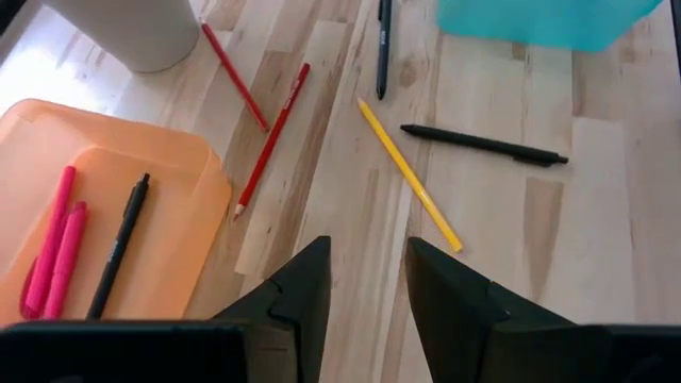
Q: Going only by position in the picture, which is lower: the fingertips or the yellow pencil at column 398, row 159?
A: the fingertips
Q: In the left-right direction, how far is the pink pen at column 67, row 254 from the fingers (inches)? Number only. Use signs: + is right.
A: -10
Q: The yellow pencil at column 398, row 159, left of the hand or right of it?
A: right
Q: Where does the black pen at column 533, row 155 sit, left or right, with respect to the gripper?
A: right
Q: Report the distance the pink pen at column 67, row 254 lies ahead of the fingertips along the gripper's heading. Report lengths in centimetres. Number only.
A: 16
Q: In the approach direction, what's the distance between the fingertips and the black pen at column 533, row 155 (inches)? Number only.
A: 8
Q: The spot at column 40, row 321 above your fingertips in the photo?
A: no
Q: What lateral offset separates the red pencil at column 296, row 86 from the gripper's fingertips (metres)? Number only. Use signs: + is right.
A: -0.06
